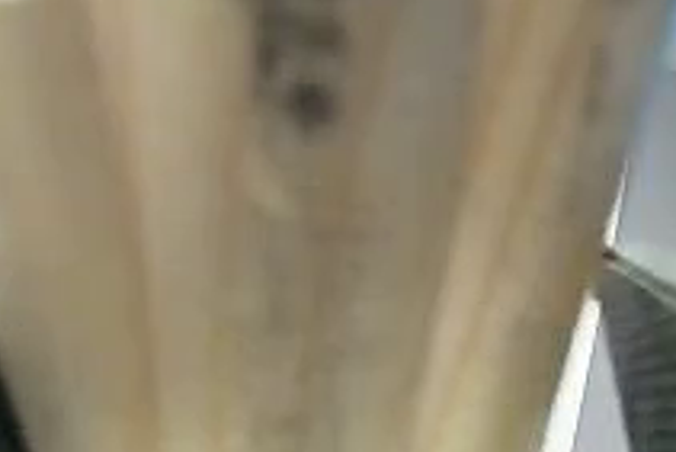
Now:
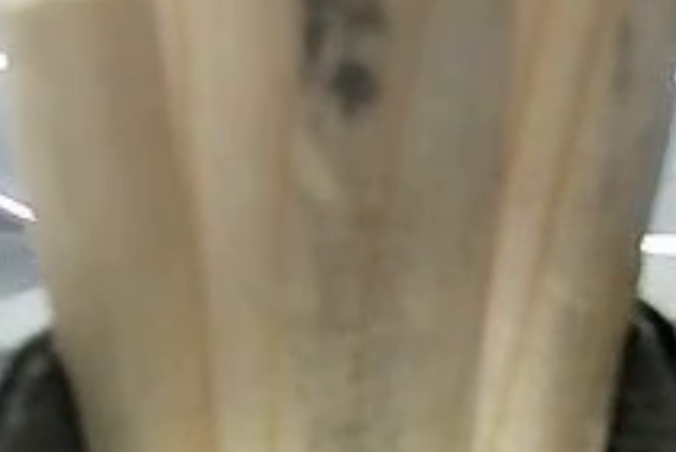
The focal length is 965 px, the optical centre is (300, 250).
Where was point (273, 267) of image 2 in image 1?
moved
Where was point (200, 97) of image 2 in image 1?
moved
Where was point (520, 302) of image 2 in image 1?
moved
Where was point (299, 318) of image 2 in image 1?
moved
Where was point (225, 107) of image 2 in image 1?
moved
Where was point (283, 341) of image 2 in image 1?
moved
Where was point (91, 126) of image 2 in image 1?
moved
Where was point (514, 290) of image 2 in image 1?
moved
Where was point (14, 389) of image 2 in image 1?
on the gripper
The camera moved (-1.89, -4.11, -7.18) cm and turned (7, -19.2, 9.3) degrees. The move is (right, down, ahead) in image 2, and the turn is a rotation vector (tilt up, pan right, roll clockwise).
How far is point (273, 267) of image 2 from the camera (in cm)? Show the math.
In image 1: it moved, so can't triangulate
Depth by eye ~ 6.5 cm
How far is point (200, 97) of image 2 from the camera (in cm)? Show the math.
In image 1: it moved, so can't triangulate
Depth by eye ~ 6.0 cm
